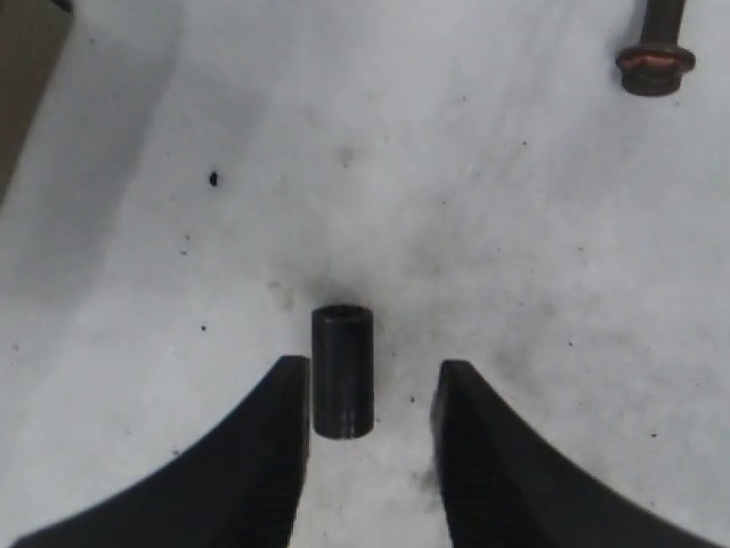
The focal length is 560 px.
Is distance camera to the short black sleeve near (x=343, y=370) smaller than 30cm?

yes

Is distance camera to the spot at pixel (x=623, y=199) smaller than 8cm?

no

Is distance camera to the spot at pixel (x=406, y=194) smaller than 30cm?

yes

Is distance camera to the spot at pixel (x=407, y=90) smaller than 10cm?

no

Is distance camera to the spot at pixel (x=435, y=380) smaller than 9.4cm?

no

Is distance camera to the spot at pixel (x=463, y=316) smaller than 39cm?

yes

